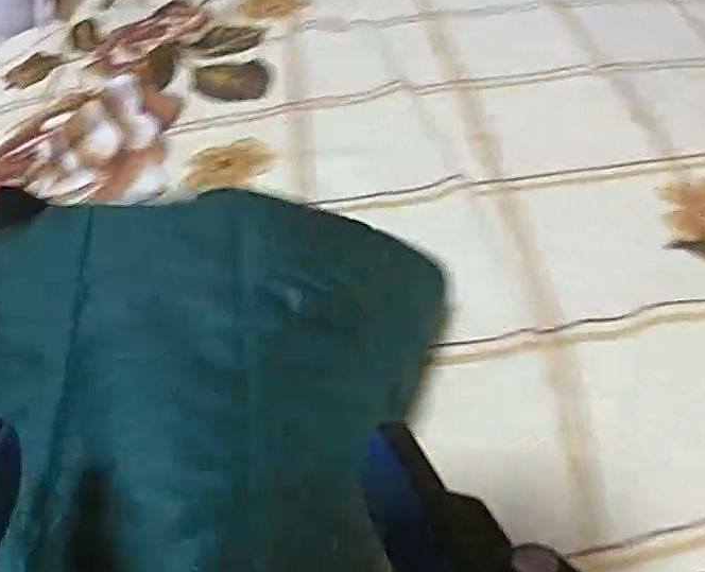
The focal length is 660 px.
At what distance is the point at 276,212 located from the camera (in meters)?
0.276

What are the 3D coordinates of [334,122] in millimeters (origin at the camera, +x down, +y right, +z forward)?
(-97, -8, 380)

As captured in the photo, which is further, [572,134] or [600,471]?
[572,134]

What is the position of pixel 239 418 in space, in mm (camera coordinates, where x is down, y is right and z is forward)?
(44, -36, 208)

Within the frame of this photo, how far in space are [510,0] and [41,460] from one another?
0.451 metres

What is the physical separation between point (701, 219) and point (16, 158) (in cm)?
42.5

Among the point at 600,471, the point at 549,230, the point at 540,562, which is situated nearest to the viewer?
the point at 540,562

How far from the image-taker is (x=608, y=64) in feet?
1.301

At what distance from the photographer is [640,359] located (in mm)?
255

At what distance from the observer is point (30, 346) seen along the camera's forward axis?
0.229 m

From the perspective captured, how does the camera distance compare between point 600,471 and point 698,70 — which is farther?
point 698,70

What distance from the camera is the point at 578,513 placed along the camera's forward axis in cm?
21.7

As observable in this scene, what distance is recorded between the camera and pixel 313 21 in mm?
467

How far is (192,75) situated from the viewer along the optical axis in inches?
17.24

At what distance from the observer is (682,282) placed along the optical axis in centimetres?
27.8

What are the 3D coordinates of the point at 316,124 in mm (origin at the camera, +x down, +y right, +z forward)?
(-96, -19, 381)

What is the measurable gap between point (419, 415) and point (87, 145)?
285mm

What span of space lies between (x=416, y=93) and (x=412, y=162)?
68mm

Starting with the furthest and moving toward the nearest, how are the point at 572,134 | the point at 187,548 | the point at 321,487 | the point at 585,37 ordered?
the point at 585,37 → the point at 572,134 → the point at 321,487 → the point at 187,548

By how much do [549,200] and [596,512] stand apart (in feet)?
0.528

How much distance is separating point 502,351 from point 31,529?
0.192m

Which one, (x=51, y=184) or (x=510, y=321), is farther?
(x=51, y=184)

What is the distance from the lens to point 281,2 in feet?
1.631
